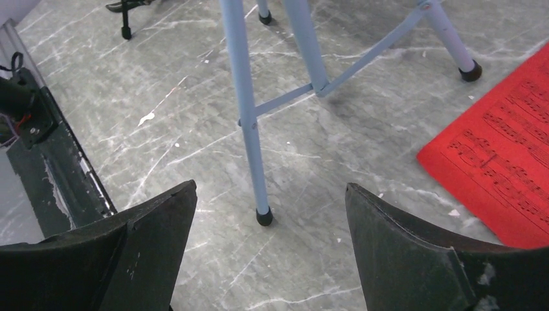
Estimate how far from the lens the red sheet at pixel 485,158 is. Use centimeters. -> 29.5
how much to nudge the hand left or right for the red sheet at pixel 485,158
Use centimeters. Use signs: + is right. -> 22.3
